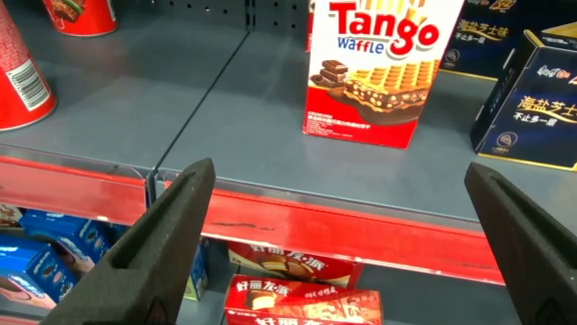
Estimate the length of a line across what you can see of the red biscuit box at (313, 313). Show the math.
True span ≈ 24.5 cm
Edges: (226, 304), (382, 321)
Apparent span = √((382 − 226)² + (321 − 304)²) = 157 px
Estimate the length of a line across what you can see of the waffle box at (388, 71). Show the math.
True span ≈ 10.1 cm
Edges: (309, 66), (436, 74)
Apparent span = √((436 − 309)² + (74 − 66)²) = 127 px
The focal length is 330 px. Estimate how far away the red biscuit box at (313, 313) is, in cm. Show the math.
Depth = focal length × true span / apparent span = 330 × 24.5 / 157 = 51.5 cm
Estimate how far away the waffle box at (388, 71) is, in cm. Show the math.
Depth = focal length × true span / apparent span = 330 × 10.1 / 127 = 26.2 cm
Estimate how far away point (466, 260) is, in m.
0.264
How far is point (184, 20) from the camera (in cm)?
45.1
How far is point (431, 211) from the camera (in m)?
0.264
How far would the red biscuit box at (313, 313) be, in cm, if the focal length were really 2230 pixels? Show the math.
Depth = focal length × true span / apparent span = 2230 × 24.5 / 157 = 348.0 cm
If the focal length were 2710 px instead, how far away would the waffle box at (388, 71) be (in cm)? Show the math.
Depth = focal length × true span / apparent span = 2710 × 10.1 / 127 = 215.5 cm
